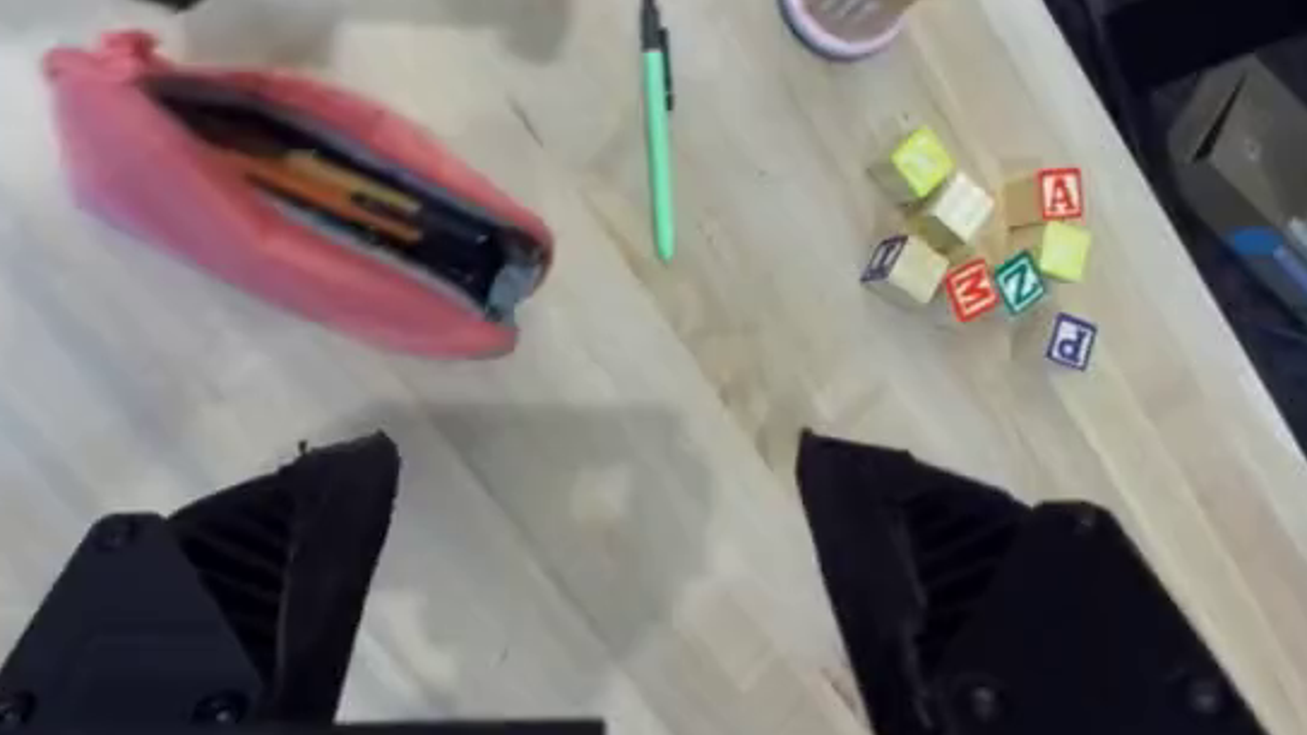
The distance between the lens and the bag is 363 mm.
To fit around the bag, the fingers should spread 100 mm.
